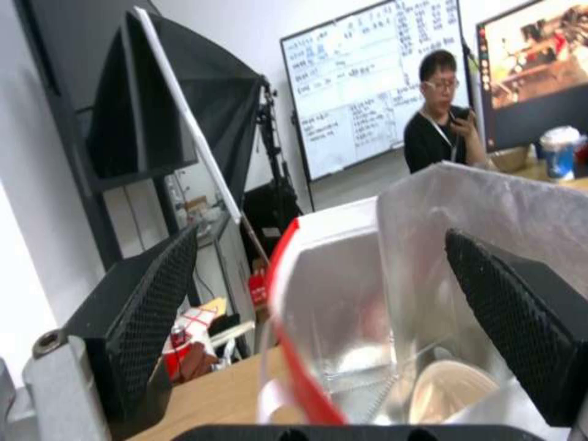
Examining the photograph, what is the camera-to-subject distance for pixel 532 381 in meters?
0.077

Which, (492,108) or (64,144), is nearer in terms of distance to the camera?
(64,144)

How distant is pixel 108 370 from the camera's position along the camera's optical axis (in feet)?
0.227

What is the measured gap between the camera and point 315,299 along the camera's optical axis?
0.355 meters

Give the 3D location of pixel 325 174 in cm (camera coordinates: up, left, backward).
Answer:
(31.4, -26.7, -252.4)

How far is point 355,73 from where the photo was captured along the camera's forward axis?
2.420 metres

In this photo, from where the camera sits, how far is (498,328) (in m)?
0.091

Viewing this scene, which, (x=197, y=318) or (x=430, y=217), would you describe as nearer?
(x=430, y=217)

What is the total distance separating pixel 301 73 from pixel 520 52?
163.1 cm

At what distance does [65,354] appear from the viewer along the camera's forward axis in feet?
0.209

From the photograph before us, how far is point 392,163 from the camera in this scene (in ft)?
9.040

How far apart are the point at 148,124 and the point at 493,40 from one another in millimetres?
1206

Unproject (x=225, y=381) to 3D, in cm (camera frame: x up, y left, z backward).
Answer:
(-28.2, 16.2, -70.6)

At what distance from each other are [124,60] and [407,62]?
86.71 inches

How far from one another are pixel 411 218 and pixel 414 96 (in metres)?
2.459

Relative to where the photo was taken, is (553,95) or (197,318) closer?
(553,95)

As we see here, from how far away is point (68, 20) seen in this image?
27.84 inches
